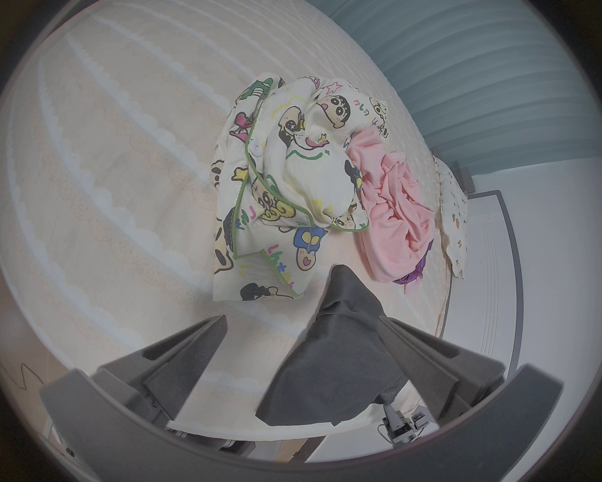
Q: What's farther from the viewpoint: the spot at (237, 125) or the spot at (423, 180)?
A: Farther: the spot at (423, 180)
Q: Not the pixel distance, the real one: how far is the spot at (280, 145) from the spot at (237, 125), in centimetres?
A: Roughly 5.2cm in a straight line.
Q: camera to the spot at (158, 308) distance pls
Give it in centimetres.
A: It's 9.9cm away.
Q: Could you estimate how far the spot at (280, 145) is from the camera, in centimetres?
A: 10.8cm or so.
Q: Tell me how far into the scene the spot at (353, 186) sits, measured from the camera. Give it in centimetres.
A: Looks like 12.7cm.
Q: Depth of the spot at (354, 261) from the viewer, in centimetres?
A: About 23.7cm from the camera.
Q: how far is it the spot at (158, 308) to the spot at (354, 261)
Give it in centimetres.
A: 24.1cm or so.
